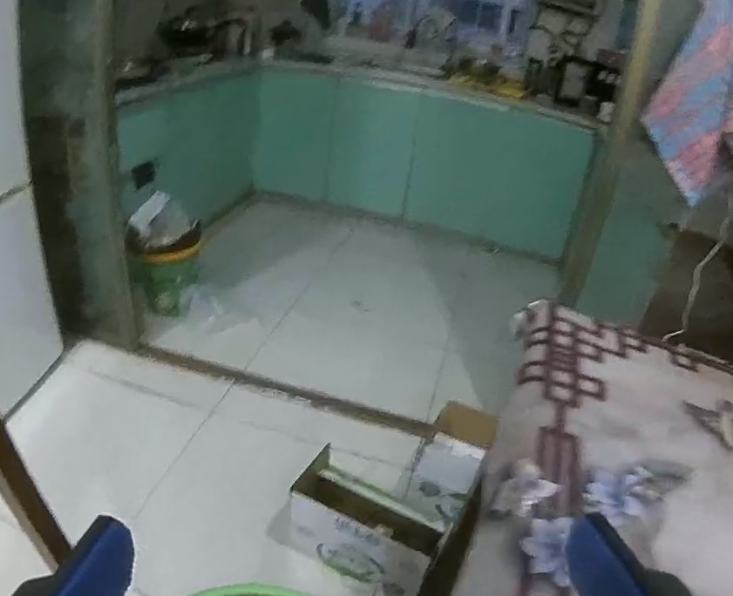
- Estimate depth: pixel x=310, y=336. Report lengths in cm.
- 183.2 cm
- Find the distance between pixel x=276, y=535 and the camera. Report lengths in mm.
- 1149 mm
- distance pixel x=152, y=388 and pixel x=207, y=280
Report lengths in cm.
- 65.1 cm
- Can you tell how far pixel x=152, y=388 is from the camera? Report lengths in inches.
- 60.0 in
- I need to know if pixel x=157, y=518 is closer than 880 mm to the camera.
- no
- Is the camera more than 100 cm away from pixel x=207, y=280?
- yes
